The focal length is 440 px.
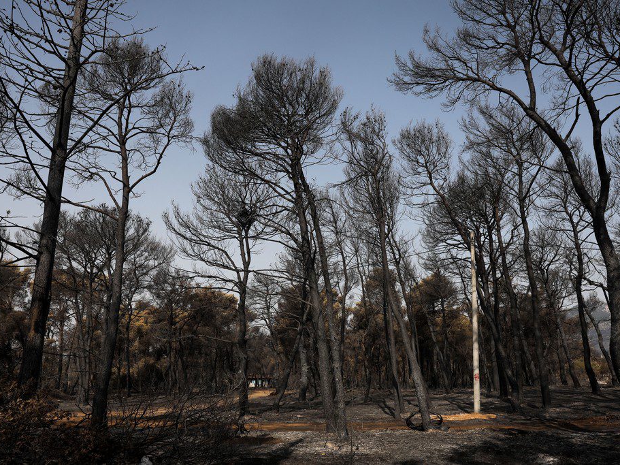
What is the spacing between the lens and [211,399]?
690 centimetres

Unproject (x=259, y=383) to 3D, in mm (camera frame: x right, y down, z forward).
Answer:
(-6098, 18355, 53375)

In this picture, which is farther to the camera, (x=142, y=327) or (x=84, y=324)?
(x=142, y=327)

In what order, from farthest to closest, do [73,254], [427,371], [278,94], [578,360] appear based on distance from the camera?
[578,360], [427,371], [73,254], [278,94]

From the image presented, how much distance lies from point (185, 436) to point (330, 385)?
16.1ft

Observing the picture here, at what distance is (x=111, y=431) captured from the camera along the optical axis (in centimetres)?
605

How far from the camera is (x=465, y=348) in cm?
3472

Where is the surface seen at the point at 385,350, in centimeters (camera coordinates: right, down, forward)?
(526, 818, 3033)

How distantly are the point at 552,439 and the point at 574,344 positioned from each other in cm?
4741

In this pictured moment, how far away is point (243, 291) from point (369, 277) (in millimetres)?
9562

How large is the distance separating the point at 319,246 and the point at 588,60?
24.0 feet

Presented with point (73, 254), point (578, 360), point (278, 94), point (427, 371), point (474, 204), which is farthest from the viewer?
point (578, 360)

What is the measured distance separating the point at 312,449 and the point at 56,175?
718 centimetres

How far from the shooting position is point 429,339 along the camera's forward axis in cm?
3336

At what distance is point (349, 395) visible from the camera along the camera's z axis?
25907mm

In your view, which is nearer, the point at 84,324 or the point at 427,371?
the point at 84,324

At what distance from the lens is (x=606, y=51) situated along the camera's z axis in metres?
9.59

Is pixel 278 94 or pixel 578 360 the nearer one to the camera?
pixel 278 94

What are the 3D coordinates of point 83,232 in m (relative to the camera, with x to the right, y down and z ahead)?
(-10.63, 0.00, 20.81)

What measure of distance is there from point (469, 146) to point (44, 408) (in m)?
9.77

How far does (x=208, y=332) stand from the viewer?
3318 cm

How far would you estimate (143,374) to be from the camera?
31720mm

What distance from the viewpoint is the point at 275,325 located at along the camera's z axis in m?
25.0
